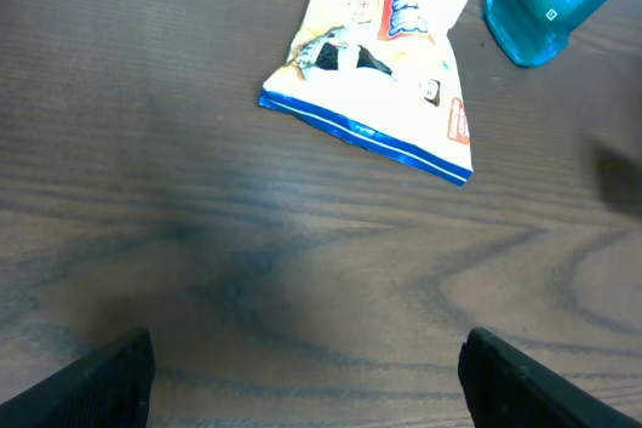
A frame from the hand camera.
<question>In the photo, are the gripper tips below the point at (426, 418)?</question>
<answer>no</answer>
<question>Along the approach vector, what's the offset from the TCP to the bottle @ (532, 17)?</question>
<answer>267 millimetres</answer>
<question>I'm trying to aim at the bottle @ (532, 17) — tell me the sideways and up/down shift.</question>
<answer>177 millimetres right and 73 millimetres up</answer>
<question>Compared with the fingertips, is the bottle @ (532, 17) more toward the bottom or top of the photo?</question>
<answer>top</answer>
